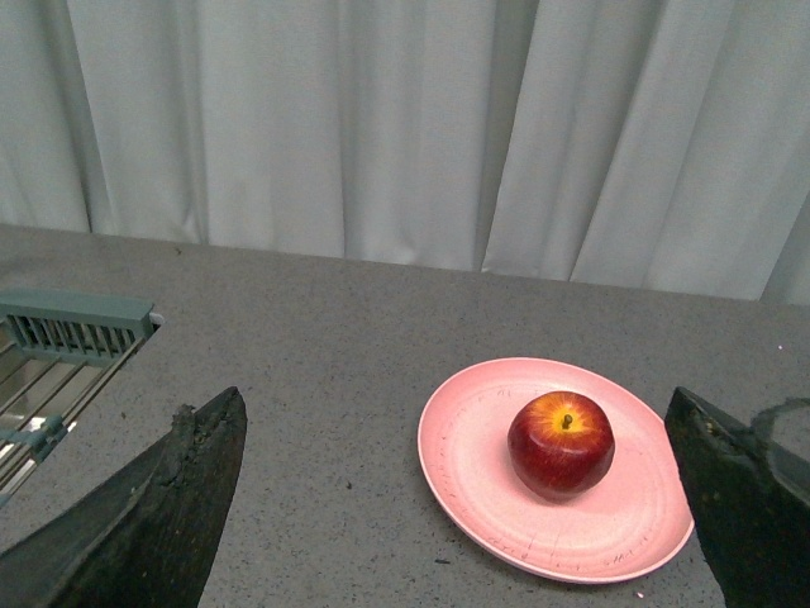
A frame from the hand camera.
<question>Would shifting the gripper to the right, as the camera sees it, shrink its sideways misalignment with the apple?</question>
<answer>Yes.</answer>
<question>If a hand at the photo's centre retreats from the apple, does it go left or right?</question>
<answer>Left.</answer>
